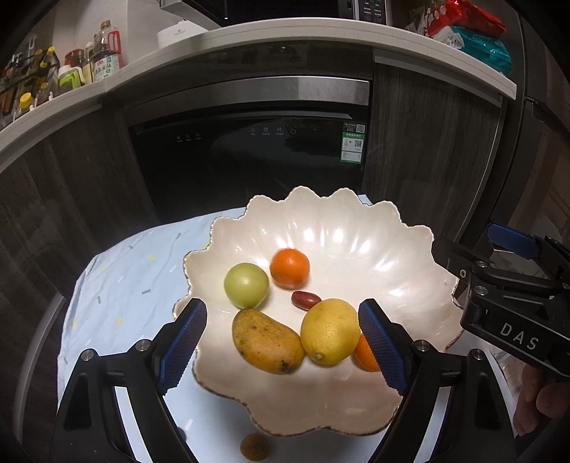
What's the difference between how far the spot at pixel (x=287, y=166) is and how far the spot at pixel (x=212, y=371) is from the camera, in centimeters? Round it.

31 cm

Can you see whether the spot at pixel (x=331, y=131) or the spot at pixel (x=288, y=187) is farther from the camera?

the spot at pixel (x=288, y=187)

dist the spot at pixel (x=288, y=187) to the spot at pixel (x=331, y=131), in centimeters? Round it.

16 cm

